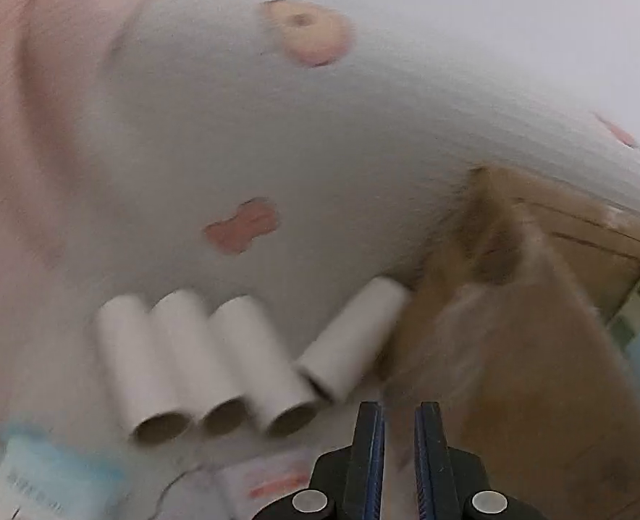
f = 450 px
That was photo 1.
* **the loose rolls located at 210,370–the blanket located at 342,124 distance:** 18.2 centimetres.
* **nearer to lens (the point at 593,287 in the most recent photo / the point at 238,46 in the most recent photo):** The point at 238,46 in the most recent photo.
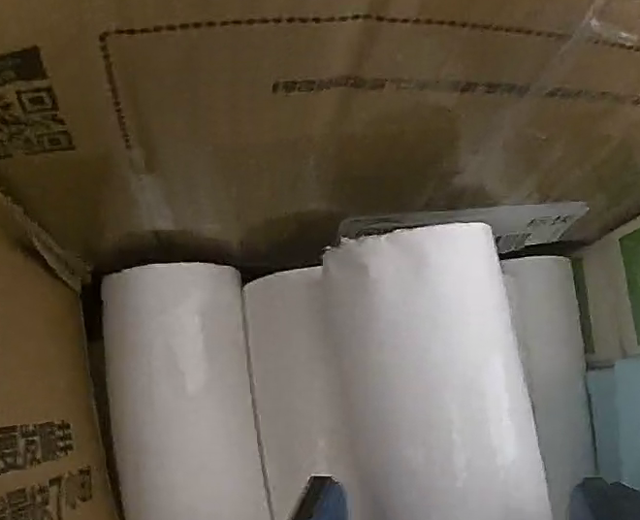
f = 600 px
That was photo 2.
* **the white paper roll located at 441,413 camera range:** 14.2 centimetres.
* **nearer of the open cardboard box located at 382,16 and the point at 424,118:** The open cardboard box located at 382,16.
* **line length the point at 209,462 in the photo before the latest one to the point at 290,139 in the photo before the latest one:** 22.1 centimetres.
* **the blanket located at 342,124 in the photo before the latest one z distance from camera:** 29.6 centimetres.
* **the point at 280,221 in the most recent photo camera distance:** 15.7 centimetres.
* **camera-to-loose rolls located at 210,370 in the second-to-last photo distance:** 27.3 centimetres.
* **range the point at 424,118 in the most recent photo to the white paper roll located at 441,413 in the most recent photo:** 7.2 centimetres.
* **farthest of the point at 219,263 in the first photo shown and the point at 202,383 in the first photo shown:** The point at 219,263 in the first photo shown.
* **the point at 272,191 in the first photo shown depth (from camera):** 32.4 centimetres.
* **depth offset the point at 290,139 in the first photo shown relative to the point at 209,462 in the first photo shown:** 4.0 centimetres.
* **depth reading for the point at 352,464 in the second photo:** 15.6 centimetres.
